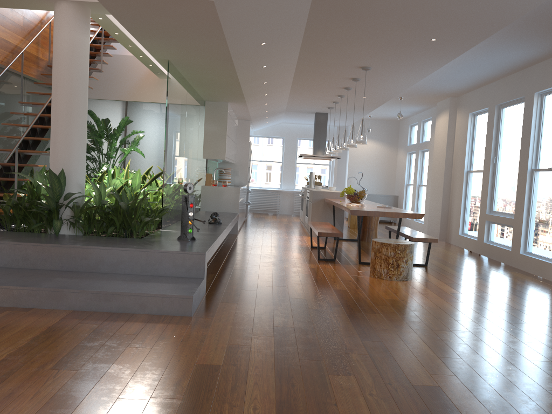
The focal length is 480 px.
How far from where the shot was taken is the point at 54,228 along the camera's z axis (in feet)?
14.2

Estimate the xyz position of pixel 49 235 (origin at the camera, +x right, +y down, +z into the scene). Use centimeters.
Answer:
(-211, 27, 446)

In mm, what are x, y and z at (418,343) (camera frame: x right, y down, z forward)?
(936, 901, 3151)

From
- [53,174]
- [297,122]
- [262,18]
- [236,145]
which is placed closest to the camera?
[262,18]

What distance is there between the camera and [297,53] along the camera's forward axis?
5.67 metres

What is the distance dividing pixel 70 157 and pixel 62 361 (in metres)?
2.59

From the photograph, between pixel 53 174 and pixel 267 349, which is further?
pixel 53 174

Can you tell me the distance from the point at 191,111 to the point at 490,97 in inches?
183

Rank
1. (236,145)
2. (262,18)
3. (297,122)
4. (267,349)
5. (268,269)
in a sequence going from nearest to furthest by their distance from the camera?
(267,349) → (262,18) → (268,269) → (236,145) → (297,122)

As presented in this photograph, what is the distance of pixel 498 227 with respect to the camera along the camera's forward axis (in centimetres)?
719

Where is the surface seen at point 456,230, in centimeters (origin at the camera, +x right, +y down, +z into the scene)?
(324, 42, 856)

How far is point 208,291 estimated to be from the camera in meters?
4.22

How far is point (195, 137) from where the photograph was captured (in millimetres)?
7474

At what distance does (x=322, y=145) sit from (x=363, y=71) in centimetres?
426

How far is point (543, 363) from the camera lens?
2927 mm

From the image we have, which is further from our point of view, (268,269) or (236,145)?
(236,145)

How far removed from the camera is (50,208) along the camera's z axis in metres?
4.50

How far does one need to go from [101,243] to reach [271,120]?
8.14 m

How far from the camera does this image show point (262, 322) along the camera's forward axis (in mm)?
3410

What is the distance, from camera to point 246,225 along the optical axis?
9.87 m

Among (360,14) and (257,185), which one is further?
(257,185)

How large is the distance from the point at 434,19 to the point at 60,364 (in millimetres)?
3976

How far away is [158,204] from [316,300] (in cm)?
259
